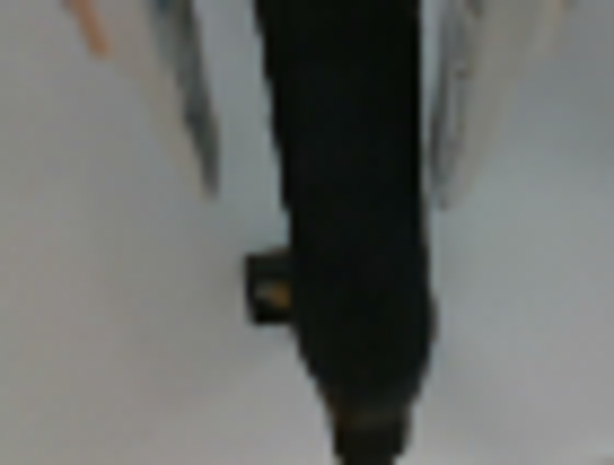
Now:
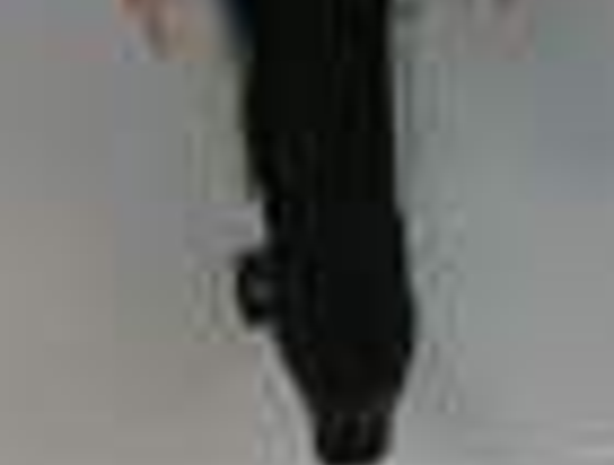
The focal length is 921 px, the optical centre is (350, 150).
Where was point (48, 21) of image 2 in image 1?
out of view
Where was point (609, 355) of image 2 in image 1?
[506, 359]
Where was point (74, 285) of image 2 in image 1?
out of view
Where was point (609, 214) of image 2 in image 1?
[500, 220]
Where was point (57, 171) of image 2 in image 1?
out of view
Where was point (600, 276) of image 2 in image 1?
[494, 281]
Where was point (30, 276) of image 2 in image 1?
out of view
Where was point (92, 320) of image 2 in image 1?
out of view
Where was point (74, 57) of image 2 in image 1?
out of view
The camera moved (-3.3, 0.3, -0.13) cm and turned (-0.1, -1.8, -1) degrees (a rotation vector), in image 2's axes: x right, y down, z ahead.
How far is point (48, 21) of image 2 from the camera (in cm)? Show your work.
Match in image 1: out of view, so can't triangulate
Estimated depth ~ 32.7 cm
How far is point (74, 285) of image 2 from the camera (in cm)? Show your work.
Match in image 1: out of view, so can't triangulate
Estimated depth ~ 35.0 cm
